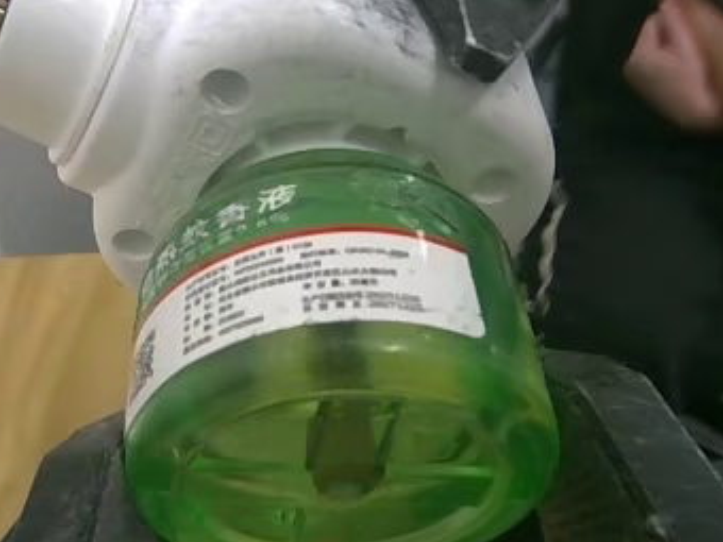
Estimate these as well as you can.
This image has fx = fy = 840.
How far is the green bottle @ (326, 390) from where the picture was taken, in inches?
2.7 inches
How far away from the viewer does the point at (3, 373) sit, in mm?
399 millimeters
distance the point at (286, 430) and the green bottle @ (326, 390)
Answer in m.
0.007 meters
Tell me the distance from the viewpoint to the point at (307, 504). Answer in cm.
8.3 centimeters
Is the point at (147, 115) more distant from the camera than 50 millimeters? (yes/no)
yes
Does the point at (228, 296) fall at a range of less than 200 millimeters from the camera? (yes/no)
yes
